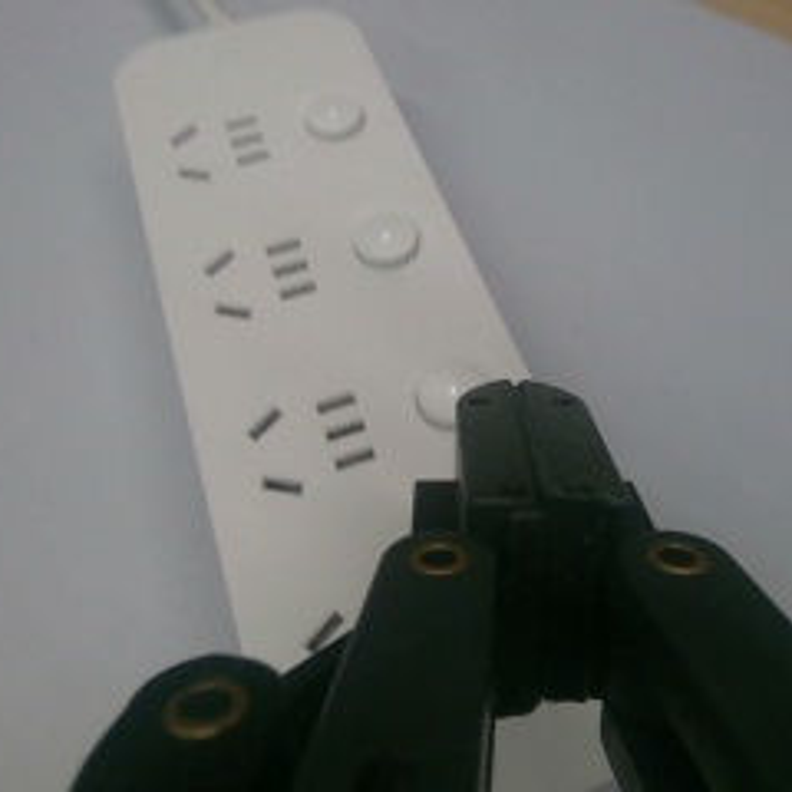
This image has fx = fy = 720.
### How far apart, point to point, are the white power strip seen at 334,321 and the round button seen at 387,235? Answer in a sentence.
They're about 0.024 m apart.

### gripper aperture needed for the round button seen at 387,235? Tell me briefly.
Best guess: 0.014 m.

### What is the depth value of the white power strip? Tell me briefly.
0.150 m.

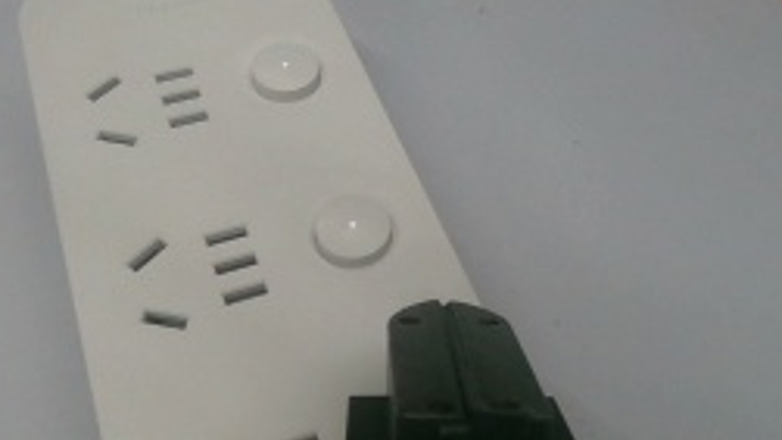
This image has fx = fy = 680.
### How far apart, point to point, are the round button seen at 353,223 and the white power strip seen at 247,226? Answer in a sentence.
They're about 0.019 m apart.

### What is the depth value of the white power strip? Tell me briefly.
0.124 m.

